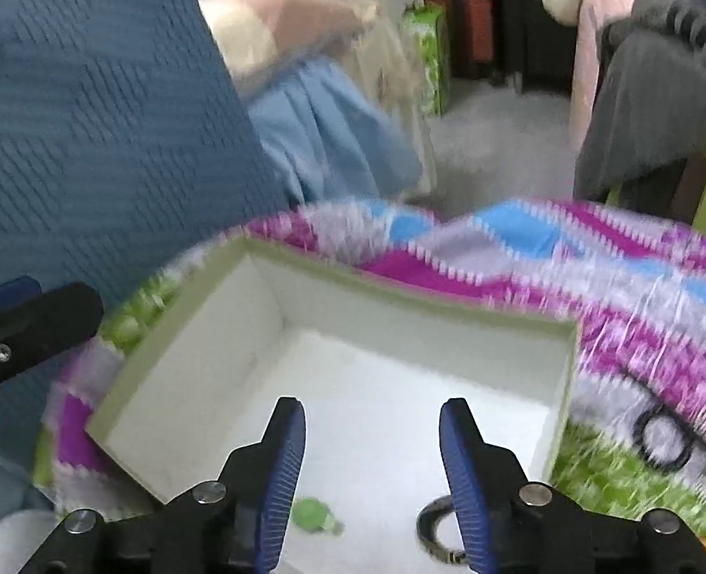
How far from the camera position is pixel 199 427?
0.314 m

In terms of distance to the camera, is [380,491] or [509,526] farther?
[380,491]

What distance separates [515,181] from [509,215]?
78.6 cm

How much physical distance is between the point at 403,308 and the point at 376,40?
576 millimetres

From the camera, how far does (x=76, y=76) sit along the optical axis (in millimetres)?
224

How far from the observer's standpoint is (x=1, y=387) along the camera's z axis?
20.9cm

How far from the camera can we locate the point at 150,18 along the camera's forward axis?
259 millimetres

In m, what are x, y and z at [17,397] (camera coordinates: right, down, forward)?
(-0.220, 0.070, 0.220)

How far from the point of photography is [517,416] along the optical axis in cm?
28.9

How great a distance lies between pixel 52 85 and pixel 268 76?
9.92 inches

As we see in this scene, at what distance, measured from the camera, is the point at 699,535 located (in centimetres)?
19.6

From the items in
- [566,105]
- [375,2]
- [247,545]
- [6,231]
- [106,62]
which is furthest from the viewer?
[566,105]

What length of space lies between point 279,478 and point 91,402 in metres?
0.207

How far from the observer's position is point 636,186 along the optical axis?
72.1 centimetres

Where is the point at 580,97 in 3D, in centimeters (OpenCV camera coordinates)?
(59.6, -50.7, 97.8)

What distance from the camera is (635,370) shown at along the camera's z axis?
0.276 m

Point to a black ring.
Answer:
(664, 440)

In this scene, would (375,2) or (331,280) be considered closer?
(331,280)
